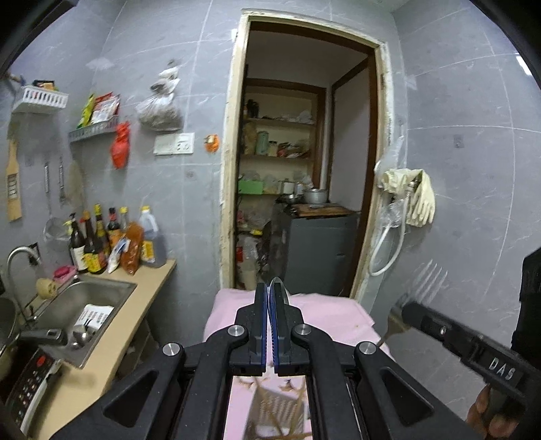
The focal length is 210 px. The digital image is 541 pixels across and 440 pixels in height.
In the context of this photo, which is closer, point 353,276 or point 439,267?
point 439,267

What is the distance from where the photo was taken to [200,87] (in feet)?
2.141

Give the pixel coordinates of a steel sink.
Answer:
(85, 305)

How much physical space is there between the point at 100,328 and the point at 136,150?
69.6cm

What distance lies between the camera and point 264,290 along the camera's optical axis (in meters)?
0.118

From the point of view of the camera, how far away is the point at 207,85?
654mm

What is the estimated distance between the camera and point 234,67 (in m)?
0.645

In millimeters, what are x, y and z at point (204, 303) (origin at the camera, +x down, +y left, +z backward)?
(332, 313, -965)

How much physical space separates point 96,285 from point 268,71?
7.230 feet

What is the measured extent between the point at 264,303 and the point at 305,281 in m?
1.339

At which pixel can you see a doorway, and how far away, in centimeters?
(308, 169), 212.6 centimeters

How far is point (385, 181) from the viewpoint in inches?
31.08

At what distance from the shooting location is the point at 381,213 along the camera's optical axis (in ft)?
2.636

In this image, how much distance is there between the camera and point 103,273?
66.6cm

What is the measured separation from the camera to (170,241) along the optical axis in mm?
849

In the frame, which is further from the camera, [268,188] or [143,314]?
[268,188]

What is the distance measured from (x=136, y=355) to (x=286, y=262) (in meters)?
1.031

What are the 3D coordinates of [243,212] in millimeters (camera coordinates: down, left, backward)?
(-247, 250, -2185)

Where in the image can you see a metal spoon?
[275,280]
